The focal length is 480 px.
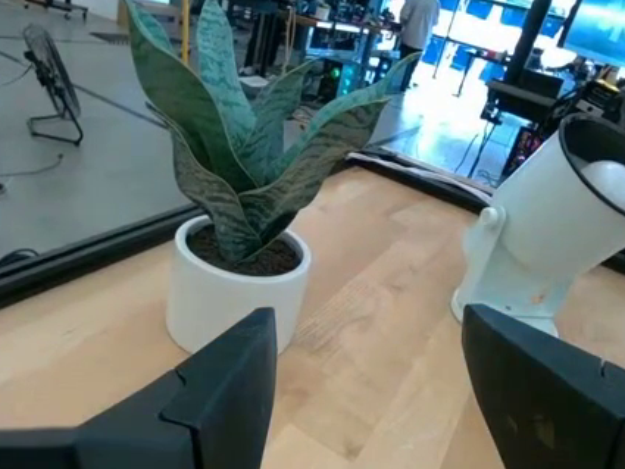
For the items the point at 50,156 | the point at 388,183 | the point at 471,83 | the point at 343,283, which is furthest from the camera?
the point at 471,83

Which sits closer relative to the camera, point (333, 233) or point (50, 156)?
point (333, 233)

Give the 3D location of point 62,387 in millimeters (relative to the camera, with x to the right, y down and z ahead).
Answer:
(-153, 94, 293)

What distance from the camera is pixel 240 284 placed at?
320mm

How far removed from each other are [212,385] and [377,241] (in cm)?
51.5

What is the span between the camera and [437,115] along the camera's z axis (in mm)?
4688

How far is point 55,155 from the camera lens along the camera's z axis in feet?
8.761

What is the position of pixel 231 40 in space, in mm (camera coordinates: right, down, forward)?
(-57, -136, 335)

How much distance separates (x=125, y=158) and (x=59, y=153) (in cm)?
35.0

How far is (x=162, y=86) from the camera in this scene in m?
0.247

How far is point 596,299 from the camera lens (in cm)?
57.5

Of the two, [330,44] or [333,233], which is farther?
[330,44]

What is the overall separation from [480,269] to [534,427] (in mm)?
382

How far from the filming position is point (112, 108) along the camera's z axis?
142.75 inches

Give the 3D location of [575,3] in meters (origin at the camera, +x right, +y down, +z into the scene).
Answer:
(0.622, -0.546, 1.105)

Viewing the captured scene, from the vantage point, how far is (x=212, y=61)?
323 mm

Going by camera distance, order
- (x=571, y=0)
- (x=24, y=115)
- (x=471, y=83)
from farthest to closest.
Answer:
1. (x=471, y=83)
2. (x=24, y=115)
3. (x=571, y=0)

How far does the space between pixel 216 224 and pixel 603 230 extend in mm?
281

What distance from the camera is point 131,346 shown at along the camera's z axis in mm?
337

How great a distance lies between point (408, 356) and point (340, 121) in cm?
23.2

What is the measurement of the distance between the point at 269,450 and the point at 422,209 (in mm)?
493

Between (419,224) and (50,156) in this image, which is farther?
(50,156)

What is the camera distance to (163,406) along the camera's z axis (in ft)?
0.205
